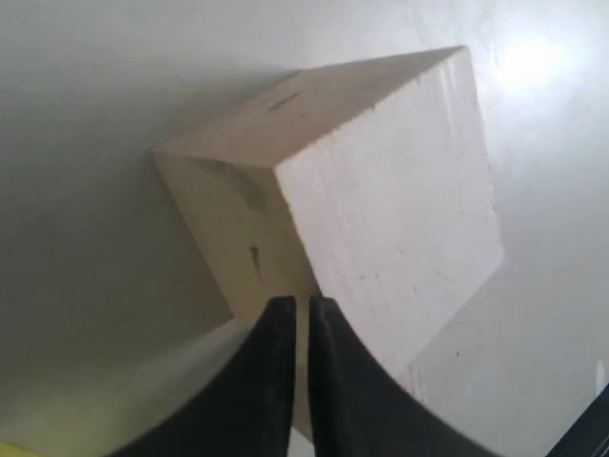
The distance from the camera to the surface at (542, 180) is thirty-five centimetres.
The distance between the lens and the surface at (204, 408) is seven centimetres.
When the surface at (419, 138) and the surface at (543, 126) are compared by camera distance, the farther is the surface at (543, 126).
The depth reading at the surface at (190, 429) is six centimetres.
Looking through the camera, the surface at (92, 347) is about sixteen centimetres away.
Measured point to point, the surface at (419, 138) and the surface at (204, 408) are nine centimetres apart.
